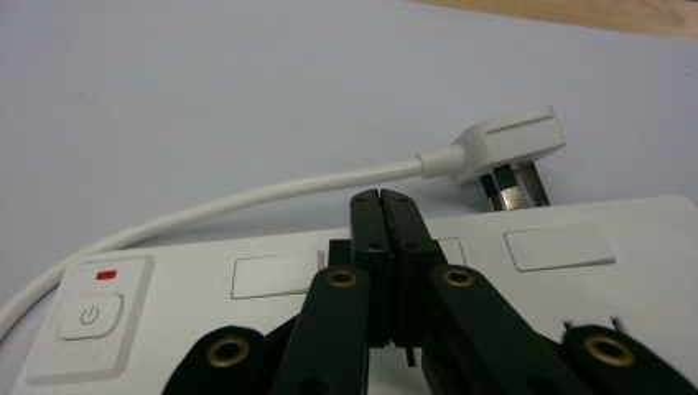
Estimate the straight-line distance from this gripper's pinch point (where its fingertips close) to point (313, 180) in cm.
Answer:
3.8

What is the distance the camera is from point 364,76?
212mm

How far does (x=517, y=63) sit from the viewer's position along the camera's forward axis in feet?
0.676

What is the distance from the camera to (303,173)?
172mm

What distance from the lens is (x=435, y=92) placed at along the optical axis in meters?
0.198

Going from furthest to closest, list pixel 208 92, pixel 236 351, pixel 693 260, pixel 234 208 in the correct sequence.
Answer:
pixel 208 92
pixel 234 208
pixel 693 260
pixel 236 351

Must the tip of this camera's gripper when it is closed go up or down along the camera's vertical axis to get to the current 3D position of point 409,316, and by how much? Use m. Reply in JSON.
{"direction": "down", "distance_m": 0.019}

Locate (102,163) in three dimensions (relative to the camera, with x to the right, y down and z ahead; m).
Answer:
(-0.130, -0.018, 0.189)

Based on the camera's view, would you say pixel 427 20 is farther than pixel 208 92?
Yes

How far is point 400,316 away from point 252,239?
64mm

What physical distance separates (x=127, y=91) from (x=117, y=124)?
32mm

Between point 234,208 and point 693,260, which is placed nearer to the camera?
point 693,260

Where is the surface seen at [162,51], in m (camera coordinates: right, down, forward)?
(-0.131, -0.103, 0.251)

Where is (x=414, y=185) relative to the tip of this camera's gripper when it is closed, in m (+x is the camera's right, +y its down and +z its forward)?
(0.021, -0.012, 0.049)

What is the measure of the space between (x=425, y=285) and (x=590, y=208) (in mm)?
80

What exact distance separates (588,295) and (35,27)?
414 mm

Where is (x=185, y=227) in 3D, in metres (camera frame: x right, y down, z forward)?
(-0.072, 0.014, 0.159)

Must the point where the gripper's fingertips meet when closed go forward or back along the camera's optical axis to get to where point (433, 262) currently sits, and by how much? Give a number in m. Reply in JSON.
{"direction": "back", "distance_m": 0.036}

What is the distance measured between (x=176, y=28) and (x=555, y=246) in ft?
0.947

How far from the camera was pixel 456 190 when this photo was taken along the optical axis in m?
0.158

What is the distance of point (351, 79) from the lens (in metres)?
0.211

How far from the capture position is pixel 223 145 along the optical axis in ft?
0.619

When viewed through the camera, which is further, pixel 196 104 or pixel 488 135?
pixel 196 104

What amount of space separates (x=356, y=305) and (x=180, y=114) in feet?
0.616

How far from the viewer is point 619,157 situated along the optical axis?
0.524 ft

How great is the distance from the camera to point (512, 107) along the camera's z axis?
0.185m

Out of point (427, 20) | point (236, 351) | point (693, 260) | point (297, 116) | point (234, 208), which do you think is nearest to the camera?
point (236, 351)
